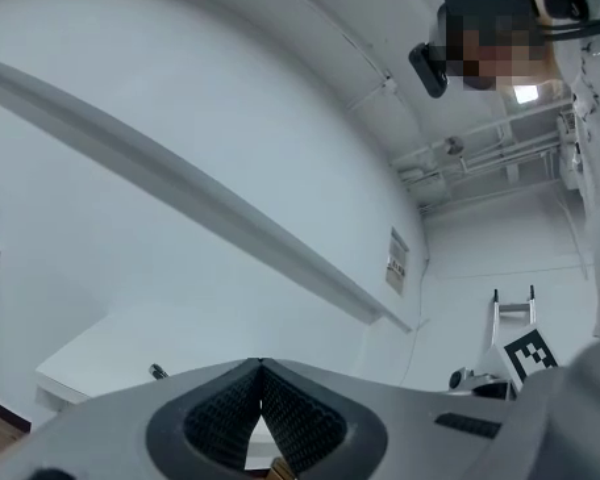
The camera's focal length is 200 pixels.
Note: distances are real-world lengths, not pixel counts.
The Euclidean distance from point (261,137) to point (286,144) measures 17.9 centimeters.
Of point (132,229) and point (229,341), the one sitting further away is point (229,341).
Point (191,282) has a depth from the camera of 80.4 centimeters.
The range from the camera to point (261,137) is 106.0 centimeters.
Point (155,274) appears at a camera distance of 70.4 centimeters.
